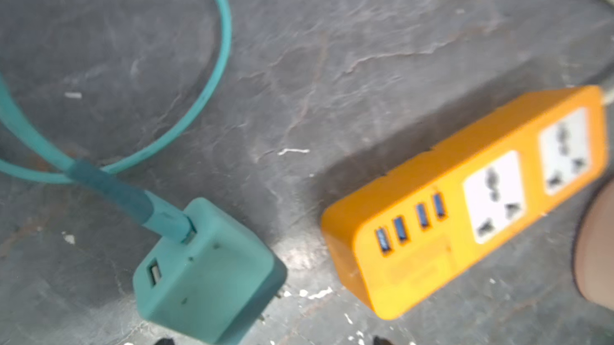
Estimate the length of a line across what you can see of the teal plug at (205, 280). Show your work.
Real span ≈ 4.8 cm
Edges: (157, 243), (255, 319)
Span in pixels = sqrt((255 - 157)^2 + (319 - 243)^2) = 124 px
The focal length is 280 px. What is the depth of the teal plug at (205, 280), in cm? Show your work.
Distance = focal length * real span / span in pixels = 280 * 4.8 / 124 = 10.8 cm
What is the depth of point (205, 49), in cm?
11.7
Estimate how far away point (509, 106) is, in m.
0.162
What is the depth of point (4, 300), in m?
0.110
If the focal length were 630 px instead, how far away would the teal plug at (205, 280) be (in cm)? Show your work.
Distance = focal length * real span / span in pixels = 630 * 4.8 / 124 = 24.4 cm
